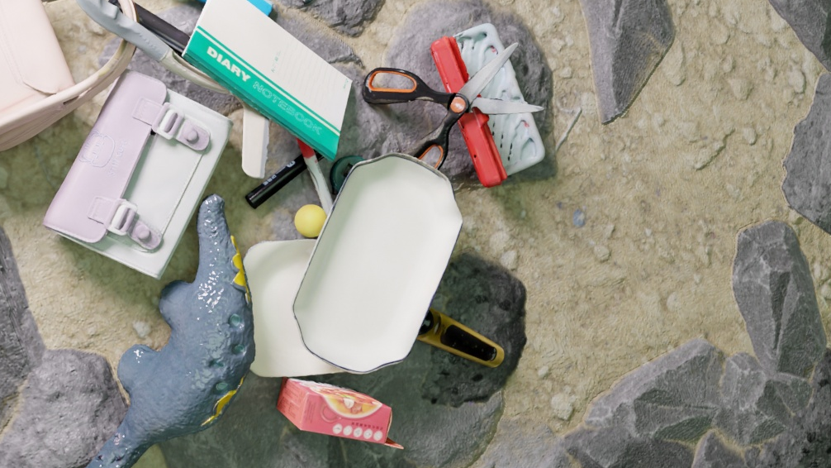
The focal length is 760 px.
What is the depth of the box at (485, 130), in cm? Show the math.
Edges: (467, 30), (521, 170)
Actual span ≈ 19.5 cm
Apparent span = √((521 − 467)² + (170 − 30)²) = 150 px
Depth = focal length × actual span / apparent span = 760 × 19.5 / 150 = 98.8 cm
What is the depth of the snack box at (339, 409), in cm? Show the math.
Edges: (277, 400), (391, 421)
Actual span ≈ 13.6 cm
Apparent span = √((391 − 277)² + (421 − 400)²) = 116 px
Depth = focal length × actual span / apparent span = 760 × 13.6 / 116 = 89.1 cm
